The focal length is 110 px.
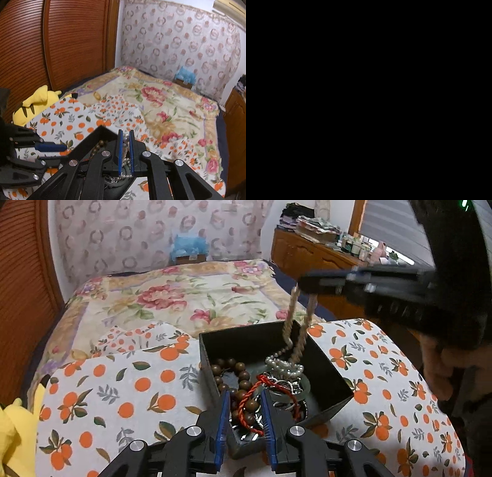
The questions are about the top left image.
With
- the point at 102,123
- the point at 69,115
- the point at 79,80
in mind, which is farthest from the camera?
the point at 79,80

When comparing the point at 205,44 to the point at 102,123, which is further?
the point at 205,44

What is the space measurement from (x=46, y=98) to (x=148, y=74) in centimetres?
122.9

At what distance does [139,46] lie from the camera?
1.842m

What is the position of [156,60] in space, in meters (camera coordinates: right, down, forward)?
(0.618, -0.749, 1.816)

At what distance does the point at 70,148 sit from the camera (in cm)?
23.0

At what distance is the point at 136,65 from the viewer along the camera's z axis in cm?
210.0

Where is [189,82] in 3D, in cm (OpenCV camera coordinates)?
(110.7, -31.1, 150.2)

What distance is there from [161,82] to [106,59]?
2.474ft

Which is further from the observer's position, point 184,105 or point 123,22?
point 123,22

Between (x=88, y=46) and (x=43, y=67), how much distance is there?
0.502 meters

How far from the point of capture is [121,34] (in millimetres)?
1896

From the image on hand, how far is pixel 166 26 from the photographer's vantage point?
1376 mm

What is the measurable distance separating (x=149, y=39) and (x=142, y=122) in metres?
1.697

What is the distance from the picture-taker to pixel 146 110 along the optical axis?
0.793m

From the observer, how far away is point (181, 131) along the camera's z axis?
0.622 metres

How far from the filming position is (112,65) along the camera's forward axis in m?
2.214

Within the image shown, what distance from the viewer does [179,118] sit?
0.735 meters

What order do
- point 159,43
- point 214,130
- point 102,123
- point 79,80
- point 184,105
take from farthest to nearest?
point 159,43 → point 79,80 → point 184,105 → point 214,130 → point 102,123

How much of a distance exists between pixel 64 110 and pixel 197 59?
6.398 ft

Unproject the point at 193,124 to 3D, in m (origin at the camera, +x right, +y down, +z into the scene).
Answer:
(0.565, 0.186, 0.681)

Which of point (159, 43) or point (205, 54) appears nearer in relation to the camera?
point (205, 54)

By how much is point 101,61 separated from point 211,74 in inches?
69.73
